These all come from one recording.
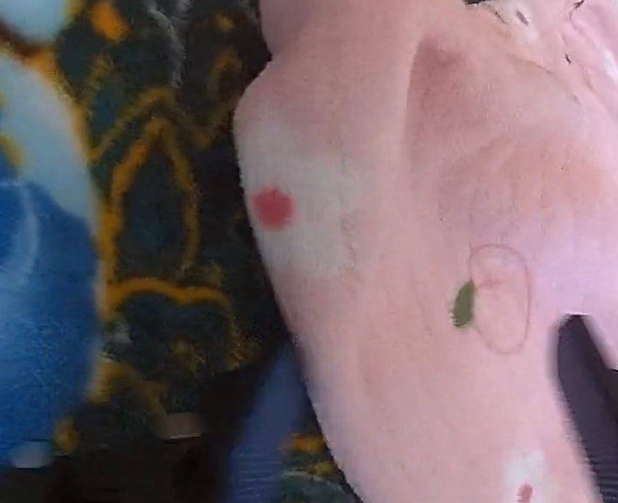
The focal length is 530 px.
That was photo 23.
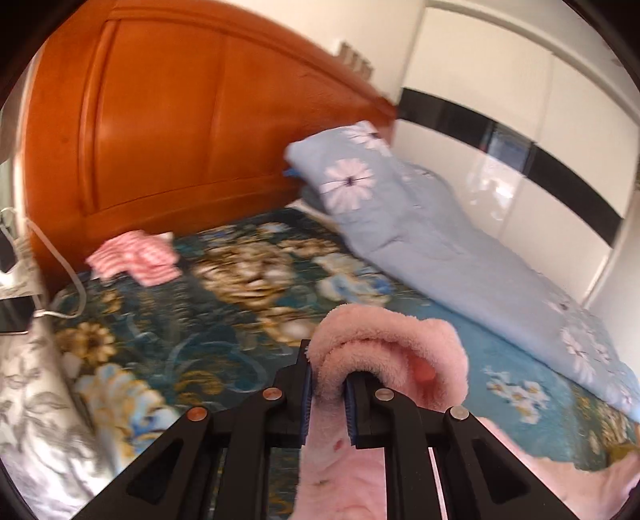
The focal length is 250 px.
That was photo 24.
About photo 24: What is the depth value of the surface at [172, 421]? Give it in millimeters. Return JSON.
{"estimate_mm": 198}
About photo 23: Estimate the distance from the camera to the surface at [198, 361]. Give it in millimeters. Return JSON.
{"estimate_mm": 113}
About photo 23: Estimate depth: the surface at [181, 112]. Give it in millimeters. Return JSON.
{"estimate_mm": 121}
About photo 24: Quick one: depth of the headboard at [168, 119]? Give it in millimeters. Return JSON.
{"estimate_mm": 314}
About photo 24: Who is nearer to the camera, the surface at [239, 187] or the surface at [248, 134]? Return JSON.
{"estimate": "surface at [248, 134]"}
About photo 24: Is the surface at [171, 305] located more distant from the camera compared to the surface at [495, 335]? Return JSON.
{"estimate": false}
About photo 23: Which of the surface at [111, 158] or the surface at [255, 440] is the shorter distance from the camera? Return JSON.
{"estimate": "surface at [255, 440]"}
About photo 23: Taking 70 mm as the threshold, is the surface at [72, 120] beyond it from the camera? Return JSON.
{"estimate": true}
